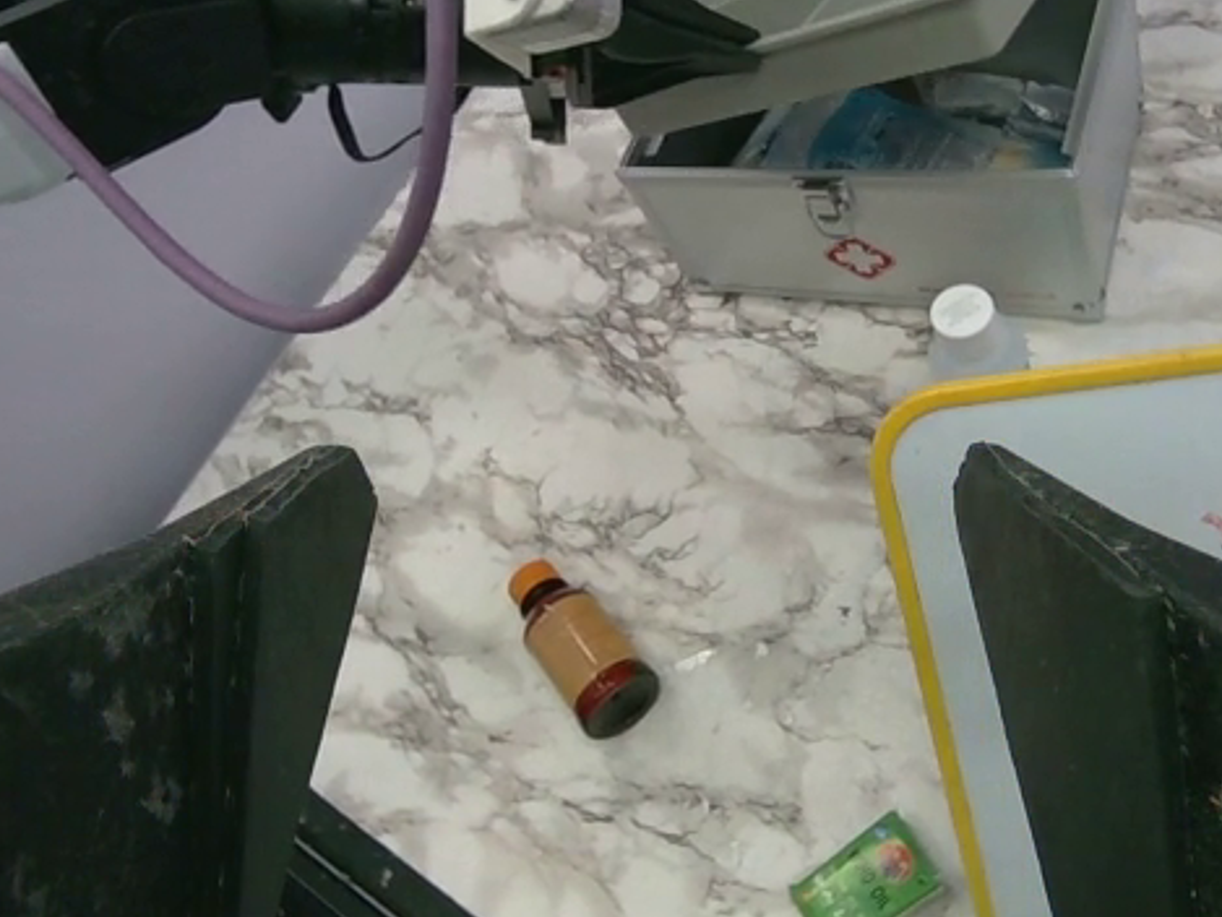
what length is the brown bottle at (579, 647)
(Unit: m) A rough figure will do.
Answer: 0.10 meters
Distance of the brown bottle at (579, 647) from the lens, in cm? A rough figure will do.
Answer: 51 centimeters
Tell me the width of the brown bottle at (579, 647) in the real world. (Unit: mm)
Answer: 40 millimeters
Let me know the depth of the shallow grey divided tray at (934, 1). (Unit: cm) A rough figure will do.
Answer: 39 centimeters
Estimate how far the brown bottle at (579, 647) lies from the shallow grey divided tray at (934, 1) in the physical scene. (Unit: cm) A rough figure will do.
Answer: 34 centimeters
